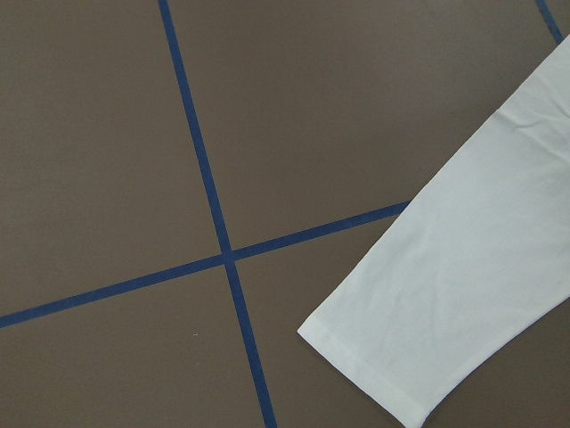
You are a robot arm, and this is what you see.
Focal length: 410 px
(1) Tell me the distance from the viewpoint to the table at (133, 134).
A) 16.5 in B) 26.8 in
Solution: A)
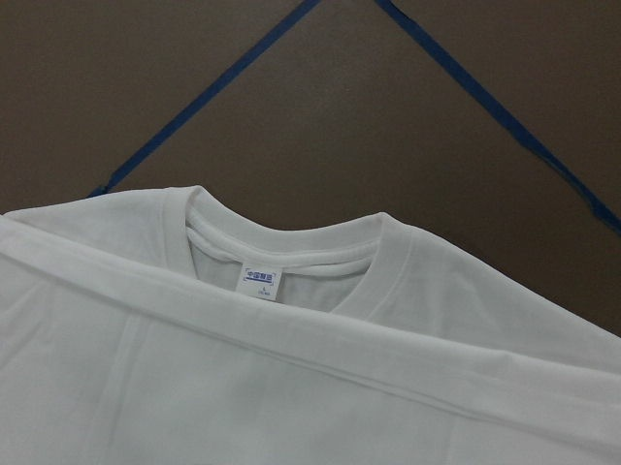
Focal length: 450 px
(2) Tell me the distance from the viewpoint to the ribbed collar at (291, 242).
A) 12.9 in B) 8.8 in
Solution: A)
